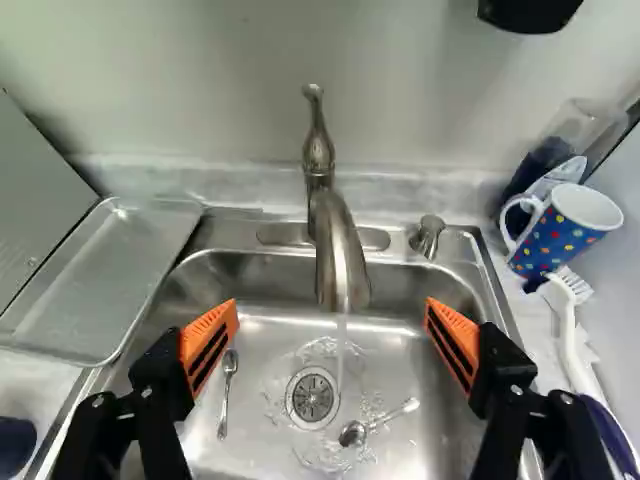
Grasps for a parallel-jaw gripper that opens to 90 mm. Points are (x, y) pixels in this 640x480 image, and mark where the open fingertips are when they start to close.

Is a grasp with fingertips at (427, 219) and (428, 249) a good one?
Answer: Yes

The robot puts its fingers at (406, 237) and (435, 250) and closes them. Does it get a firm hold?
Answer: No

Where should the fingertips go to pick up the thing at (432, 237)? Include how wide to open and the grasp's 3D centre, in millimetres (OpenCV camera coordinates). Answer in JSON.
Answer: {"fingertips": [[410, 228], [444, 241]], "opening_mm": 63, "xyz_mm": [177, -29, 435]}

